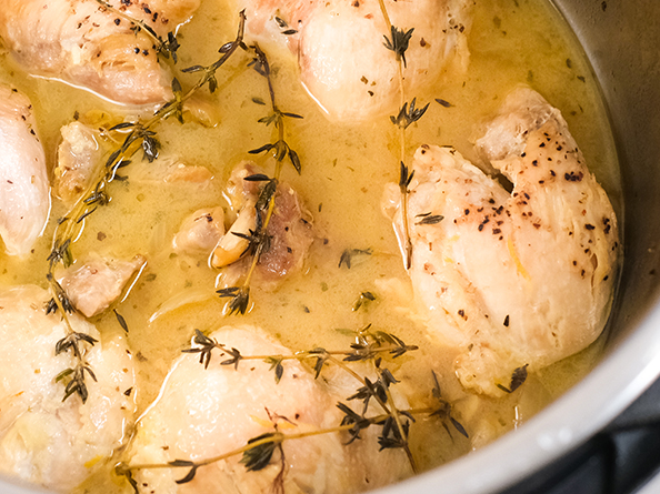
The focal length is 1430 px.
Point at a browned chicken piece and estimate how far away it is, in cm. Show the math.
Pixel: (510, 247)
Edge pixels: (508, 387), (516, 89)
Span in pixels = √((516 − 508)² + (387 − 89)²) = 298 px
Real span ≈ 7.6 cm
Distance from the camera = focal length × real span ÷ span in pixels = 1430 × 7.6 ÷ 298 = 36.5 cm
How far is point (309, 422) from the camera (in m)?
0.348
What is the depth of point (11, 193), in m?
0.367
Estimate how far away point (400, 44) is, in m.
0.374
